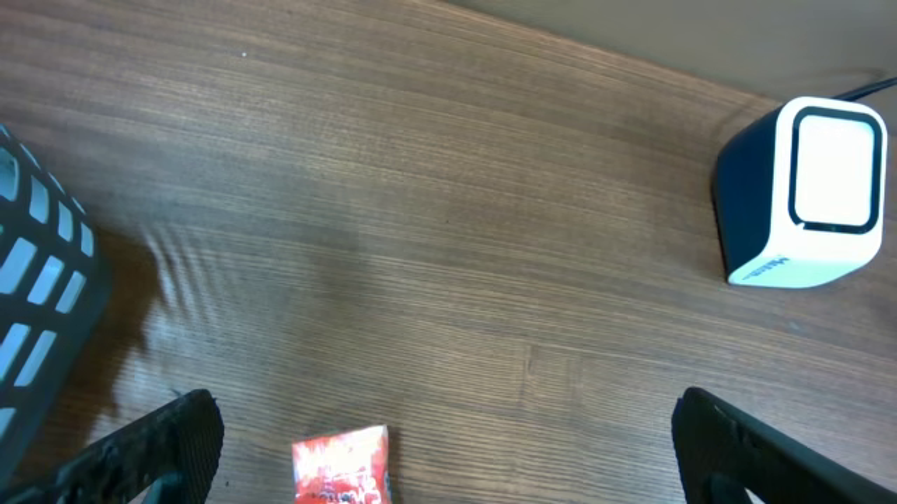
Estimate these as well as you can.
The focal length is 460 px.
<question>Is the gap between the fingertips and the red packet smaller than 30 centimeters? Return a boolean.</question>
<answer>True</answer>
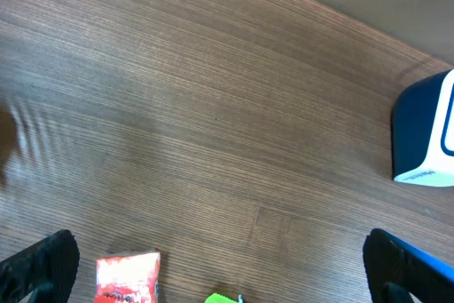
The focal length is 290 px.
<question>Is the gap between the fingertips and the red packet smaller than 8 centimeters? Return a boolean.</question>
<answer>False</answer>
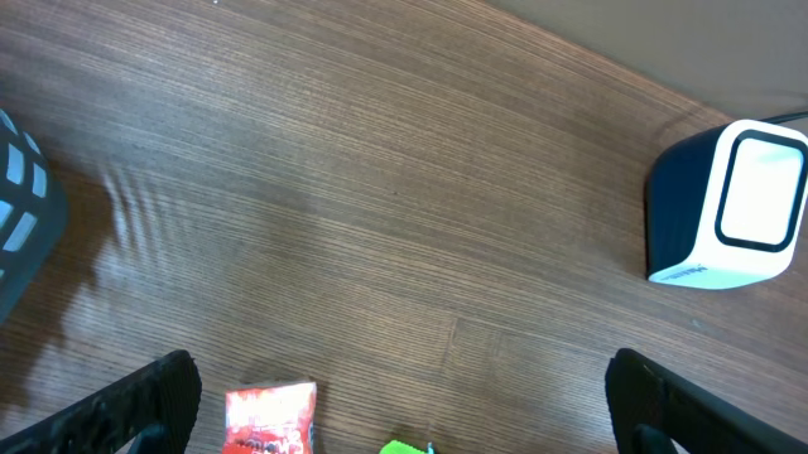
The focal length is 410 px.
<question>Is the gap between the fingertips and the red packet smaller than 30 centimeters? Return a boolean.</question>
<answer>True</answer>
